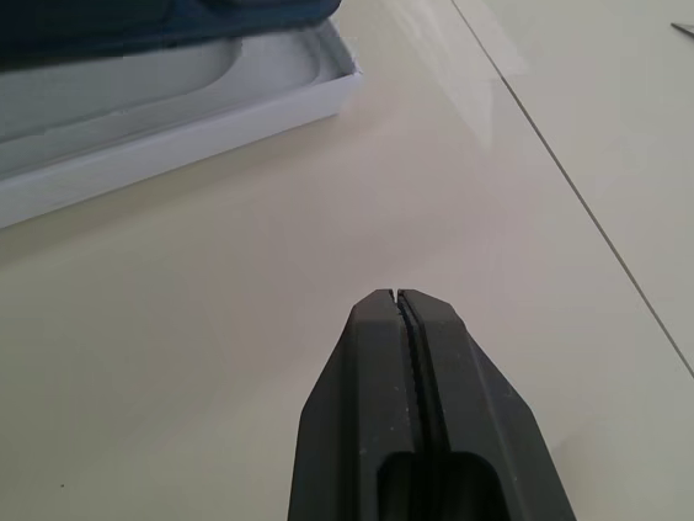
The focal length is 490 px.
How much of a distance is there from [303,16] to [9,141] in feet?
0.289

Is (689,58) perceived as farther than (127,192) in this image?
Yes

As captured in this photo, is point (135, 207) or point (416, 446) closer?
point (416, 446)

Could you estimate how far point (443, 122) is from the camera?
209 mm

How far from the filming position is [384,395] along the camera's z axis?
2.52 inches

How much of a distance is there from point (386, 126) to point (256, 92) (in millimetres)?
53

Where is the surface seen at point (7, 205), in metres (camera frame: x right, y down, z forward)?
(-0.090, -0.015, 0.129)

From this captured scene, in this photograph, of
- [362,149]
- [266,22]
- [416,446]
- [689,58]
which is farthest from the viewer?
[689,58]

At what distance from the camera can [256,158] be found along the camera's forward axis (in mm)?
167

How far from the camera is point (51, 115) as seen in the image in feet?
0.463

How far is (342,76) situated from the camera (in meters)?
0.176

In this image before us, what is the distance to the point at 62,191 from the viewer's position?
5.32 inches

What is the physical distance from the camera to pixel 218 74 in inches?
6.56

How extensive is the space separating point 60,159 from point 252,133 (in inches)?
2.27

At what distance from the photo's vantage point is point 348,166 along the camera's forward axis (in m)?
0.180

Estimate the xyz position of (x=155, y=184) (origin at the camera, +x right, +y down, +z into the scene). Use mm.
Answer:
(-59, -23, 150)

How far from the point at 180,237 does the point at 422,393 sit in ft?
0.341

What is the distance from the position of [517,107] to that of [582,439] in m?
0.150

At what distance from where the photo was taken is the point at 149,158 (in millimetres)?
145

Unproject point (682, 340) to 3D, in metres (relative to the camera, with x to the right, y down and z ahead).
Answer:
(0.154, 0.037, 0.218)

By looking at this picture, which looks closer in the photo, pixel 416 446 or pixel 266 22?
pixel 416 446

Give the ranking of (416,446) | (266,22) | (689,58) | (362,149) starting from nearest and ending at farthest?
(416,446) → (266,22) → (362,149) → (689,58)
